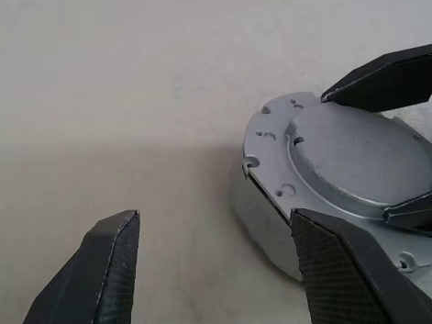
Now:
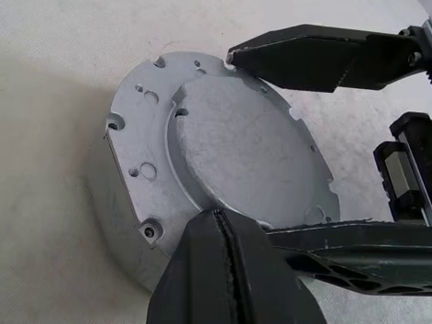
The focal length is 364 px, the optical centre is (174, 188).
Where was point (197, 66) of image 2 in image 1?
[293, 103]
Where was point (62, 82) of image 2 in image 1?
[196, 148]
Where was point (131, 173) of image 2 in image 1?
[277, 194]
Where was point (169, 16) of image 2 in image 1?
[254, 76]
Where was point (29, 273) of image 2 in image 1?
[219, 285]
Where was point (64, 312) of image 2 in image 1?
[252, 310]
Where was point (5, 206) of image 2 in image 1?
[187, 241]
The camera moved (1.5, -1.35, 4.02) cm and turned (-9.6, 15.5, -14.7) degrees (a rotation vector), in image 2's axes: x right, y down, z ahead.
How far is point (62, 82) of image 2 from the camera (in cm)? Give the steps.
Same point in image 1: (196, 148)
Lens distortion: small
With the camera's turn undone = (196, 148) rotated by (9.6, -15.5, 14.7) degrees = (115, 78)
Shift in x = 115 − 62 = 53 px
Pixels from centre = 115 − 174 = -59 px
Depth = (focal length × move right − pixels from centre × move ahead) / shift = (364 × 1.5 − (-59) × 4.02) / 53 = (546 − (-237.18)) / 53 = 783.18 / 53 = 14.8 cm
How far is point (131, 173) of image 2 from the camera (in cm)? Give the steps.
Same point in image 1: (277, 194)
Lens distortion: small
With the camera's turn undone = (277, 194) rotated by (9.6, -15.5, 14.7) degrees = (180, 147)
Shift in x = 180 − 131 = 49 px
Pixels from centre = 180 − 174 = 6 px
Depth = (focal length × move right − pixels from centre × move ahead) / shift = (364 × 1.5 − 6 × 4.02) / 49 = (546 − 24.12) / 49 = 521.88 / 49 = 10.7 cm
